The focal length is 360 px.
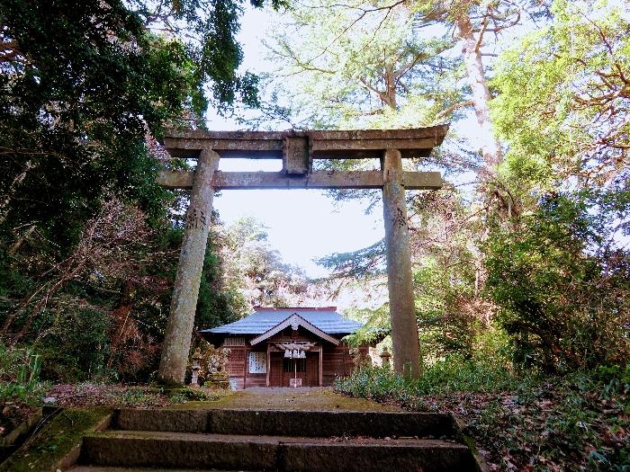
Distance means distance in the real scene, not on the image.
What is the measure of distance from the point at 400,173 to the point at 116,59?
4.54 meters

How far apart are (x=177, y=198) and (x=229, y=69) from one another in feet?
30.9

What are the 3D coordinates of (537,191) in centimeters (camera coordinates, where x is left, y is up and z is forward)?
(-445, 88, 727)

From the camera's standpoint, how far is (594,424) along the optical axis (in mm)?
2793

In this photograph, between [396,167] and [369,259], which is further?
[369,259]

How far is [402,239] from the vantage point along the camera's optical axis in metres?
6.03

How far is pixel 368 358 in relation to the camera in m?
16.8

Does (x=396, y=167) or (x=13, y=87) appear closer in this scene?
(x=13, y=87)

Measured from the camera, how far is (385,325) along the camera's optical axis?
995 cm

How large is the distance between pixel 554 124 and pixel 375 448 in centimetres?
674

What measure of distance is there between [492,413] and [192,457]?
255 cm

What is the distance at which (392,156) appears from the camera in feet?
21.2

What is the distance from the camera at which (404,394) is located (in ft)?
14.7

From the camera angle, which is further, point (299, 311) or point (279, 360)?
point (299, 311)

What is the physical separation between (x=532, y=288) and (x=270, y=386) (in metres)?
14.7

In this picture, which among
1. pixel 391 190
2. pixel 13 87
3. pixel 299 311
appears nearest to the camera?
pixel 13 87

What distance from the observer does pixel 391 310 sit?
227 inches

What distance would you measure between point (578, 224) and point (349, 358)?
46.2 feet

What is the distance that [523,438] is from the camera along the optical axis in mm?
2701

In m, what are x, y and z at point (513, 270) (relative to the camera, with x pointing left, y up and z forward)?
(-2.97, -0.51, 5.46)

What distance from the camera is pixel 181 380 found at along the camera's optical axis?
5.17m

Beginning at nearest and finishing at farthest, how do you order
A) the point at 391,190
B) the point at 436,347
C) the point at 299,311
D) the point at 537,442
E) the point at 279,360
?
the point at 537,442, the point at 391,190, the point at 436,347, the point at 279,360, the point at 299,311

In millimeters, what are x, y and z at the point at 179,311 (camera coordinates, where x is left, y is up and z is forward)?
(2010, -1122, 5406)
